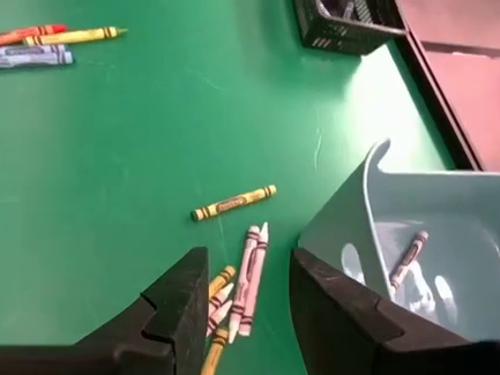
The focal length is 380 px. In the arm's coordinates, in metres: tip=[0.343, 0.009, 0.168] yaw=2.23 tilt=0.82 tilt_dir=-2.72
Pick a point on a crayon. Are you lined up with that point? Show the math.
Crayon: pixel (252, 196)
Spot straight below the gripper: (173, 333)
Gap right in the picture ≈ 0.060 m
Gap up in the picture ≈ 0.113 m
Picture right, in the arm's axes = (cos(yaw), sin(yaw)) = (cos(2.23), sin(2.23)) = (-0.612, 0.790)
Picture up, in the arm's axes = (-sin(yaw), cos(yaw)) = (-0.790, -0.612)
Move = gap right * picture right + gap up * picture up = 0.060 * (-0.612, 0.790) + 0.113 * (-0.790, -0.612) = (-0.126, -0.022) m
Goal = tip + move = (0.343, 0.009) + (-0.126, -0.022) = (0.217, -0.013) m
Length of the move = sqrt((-0.126)^2 + (-0.022)^2) = 0.128 m
Lined up (within 0.02 m)? 0.128 >= 0.02, so no
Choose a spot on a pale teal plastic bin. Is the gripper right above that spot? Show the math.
Pale teal plastic bin: pixel (498, 282)
Spot straight below the gripper: (173, 333)
Gap right in the picture ≈ 0.322 m
Gap up in the picture ≈ 0.059 m
Picture right, in the arm's axes = (cos(yaw), sin(yaw)) = (cos(2.23), sin(2.23)) = (-0.612, 0.790)
Picture up, in the arm's axes = (-sin(yaw), cos(yaw)) = (-0.790, -0.612)
Move = gap right * picture right + gap up * picture up = 0.322 * (-0.612, 0.790) + 0.059 * (-0.790, -0.612) = (-0.244, 0.218) m
Goal = tip + move = (0.343, 0.009) + (-0.244, 0.218) = (0.099, 0.227) m
Length of the move = sqrt((-0.244)^2 + 0.218^2) = 0.327 m
Lined up (within 0.02 m)? 0.327 >= 0.02, so no
